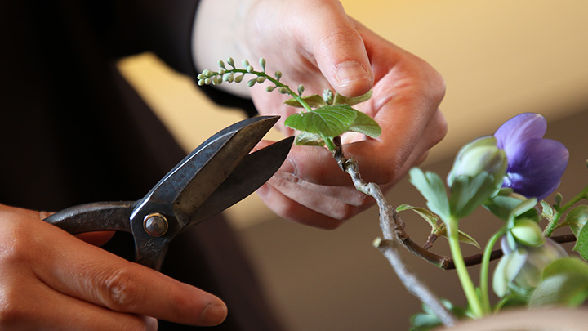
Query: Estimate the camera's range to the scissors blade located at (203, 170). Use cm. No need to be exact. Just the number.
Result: 36
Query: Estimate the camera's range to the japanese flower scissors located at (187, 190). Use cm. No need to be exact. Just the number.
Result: 36
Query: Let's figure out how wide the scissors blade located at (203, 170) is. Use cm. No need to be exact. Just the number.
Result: 2
